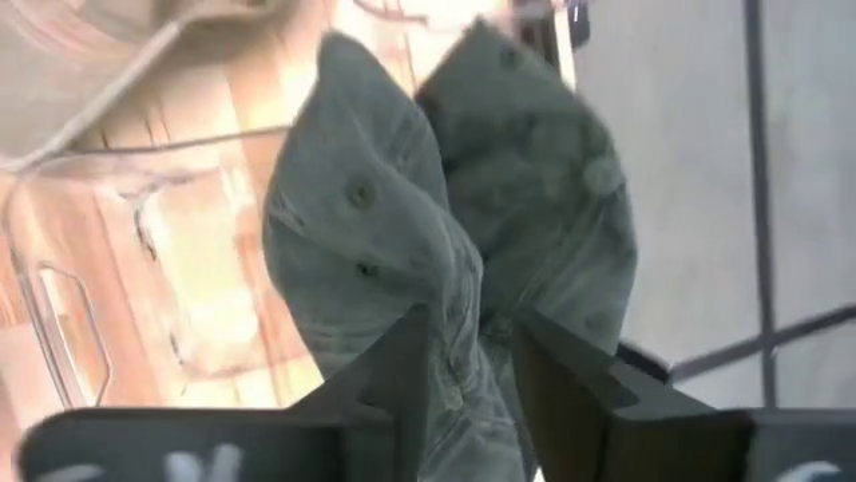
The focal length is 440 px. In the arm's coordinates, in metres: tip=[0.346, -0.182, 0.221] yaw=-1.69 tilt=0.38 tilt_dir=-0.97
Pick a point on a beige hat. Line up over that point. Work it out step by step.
Beige hat: at (82, 46)
Spot straight below the gripper: (458, 308)
Error right in the picture ≈ -0.164 m
Error up in the picture ≈ 0.120 m
Picture right, in the arm's axes = (cos(yaw), sin(yaw)) = (cos(-1.69), sin(-1.69)) = (-0.119, -0.993)
Picture up, in the arm's axes = (-sin(yaw), cos(yaw)) = (0.993, -0.119)
Move = error right * picture right + error up * picture up = -0.164 * (-0.119, -0.993) + 0.120 * (0.993, -0.119) = (0.139, 0.149) m
Target = tip + move = (0.346, -0.182) + (0.139, 0.149) = (0.485, -0.033) m
Length of the move = sqrt(0.139^2 + 0.149^2) = 0.204 m
Lined up before moving (within 0.02 m)? 0.204 >= 0.02, so no
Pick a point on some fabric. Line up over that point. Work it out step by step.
Fabric: at (384, 247)
Spot straight below the gripper: (458, 308)
Error right in the picture ≈ -0.018 m
Error up in the picture ≈ 0.016 m
Picture right, in the arm's axes = (cos(yaw), sin(yaw)) = (cos(-1.69), sin(-1.69)) = (-0.119, -0.993)
Picture up, in the arm's axes = (-sin(yaw), cos(yaw)) = (0.993, -0.119)
Move = error right * picture right + error up * picture up = -0.018 * (-0.119, -0.993) + 0.016 * (0.993, -0.119) = (0.018, 0.016) m
Target = tip + move = (0.346, -0.182) + (0.018, 0.016) = (0.364, -0.166) m
Length of the move = sqrt(0.018^2 + 0.016^2) = 0.024 m
Lined up before moving (within 0.02 m)? 0.024 >= 0.02, so no
